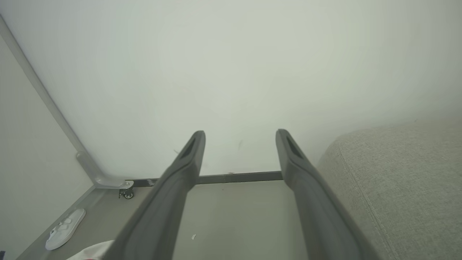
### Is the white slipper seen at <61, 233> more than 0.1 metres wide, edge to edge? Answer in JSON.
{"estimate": false}

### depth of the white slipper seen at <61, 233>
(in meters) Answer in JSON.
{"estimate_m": 0.658}

